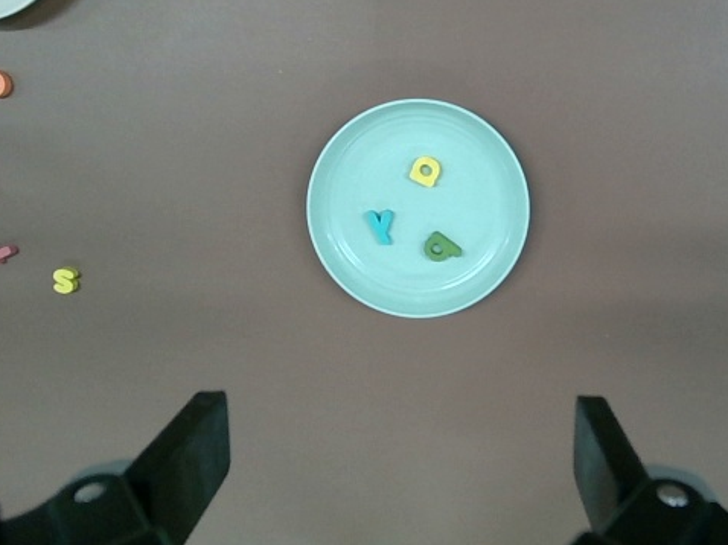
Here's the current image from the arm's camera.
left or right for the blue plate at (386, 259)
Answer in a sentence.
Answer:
Relative to my fingers, the blue plate is on my left.
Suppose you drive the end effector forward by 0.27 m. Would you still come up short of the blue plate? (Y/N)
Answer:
Y
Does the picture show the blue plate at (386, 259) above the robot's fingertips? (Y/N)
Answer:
Y.
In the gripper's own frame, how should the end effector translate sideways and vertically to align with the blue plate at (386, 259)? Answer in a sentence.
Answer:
In the tool frame, pointing the fingers straight at the blue plate at (386, 259) calls for a shift of 0.041 m left and 0.047 m down.
